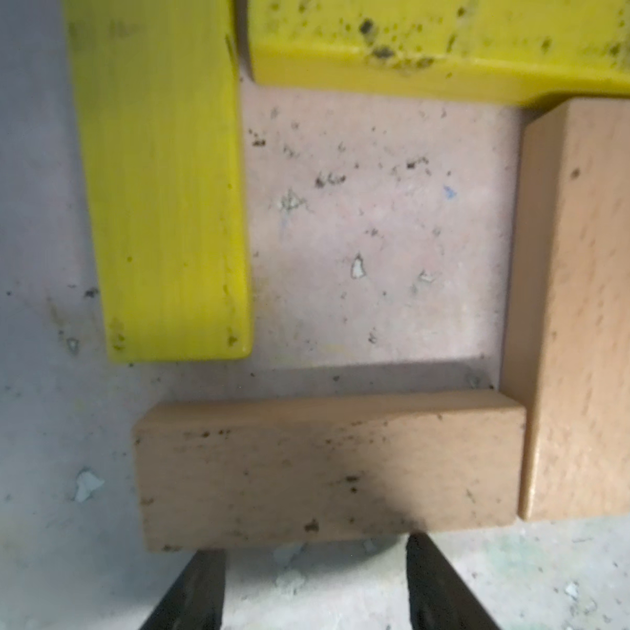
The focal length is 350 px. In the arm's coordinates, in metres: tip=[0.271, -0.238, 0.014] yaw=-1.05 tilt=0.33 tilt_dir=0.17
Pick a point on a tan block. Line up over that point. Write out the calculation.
Tan block: pixel (325, 468)
Where the gripper would land: (316, 532)
Offset right in the image ≈ 0.000 m
Offset up in the image ≈ 0.024 m
Image right, in the arm's axes = (cos(yaw), sin(yaw)) = (cos(-1.05), sin(-1.05)) = (0.498, -0.867)
Image up, in the arm's axes = (-sin(yaw), cos(yaw)) = (0.867, 0.498)
Move = offset right * image right + offset up * image up = 0.000 * (0.498, -0.867) + 0.024 * (0.867, 0.498) = (0.021, 0.012) m
Target = tip + move = (0.271, -0.238) + (0.021, 0.012) = (0.292, -0.226) m
Length of the move = sqrt(0.021^2 + 0.012^2) = 0.024 m
Lined up before the move (within 0.02 m)? 0.024 >= 0.02, so no
